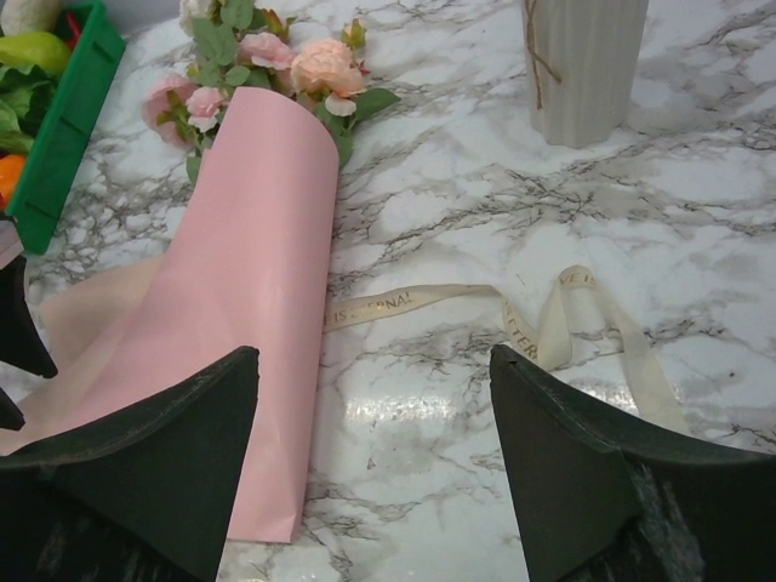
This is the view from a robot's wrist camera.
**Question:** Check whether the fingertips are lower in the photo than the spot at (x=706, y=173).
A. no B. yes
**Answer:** B

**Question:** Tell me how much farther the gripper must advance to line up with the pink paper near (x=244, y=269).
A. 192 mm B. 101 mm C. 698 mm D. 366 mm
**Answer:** A

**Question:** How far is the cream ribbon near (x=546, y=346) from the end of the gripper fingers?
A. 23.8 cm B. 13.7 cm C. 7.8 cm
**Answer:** A

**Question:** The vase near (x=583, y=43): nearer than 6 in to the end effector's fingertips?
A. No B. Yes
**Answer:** A

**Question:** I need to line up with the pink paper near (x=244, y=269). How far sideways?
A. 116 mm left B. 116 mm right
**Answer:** A

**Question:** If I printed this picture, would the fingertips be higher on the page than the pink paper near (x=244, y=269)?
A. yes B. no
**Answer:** B

